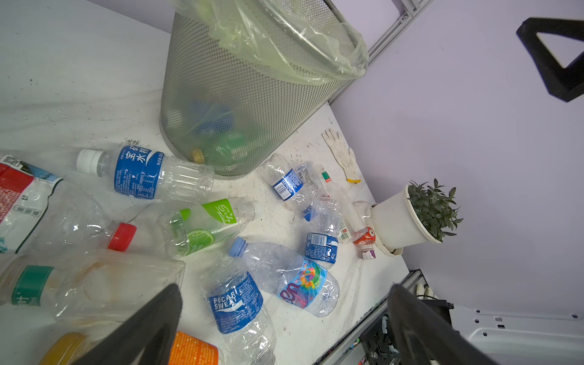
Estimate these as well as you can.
Input: Hand placement for shoving the yellow cap @ (70,347) toward the gripper: left or right side of it, from the camera's view? Return JSON.
Output: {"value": "left"}
Input: To slide the yellow cap @ (70,347) away from the centre of the photo, which side of it should you push on, right or left? Return JSON.
Output: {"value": "right"}
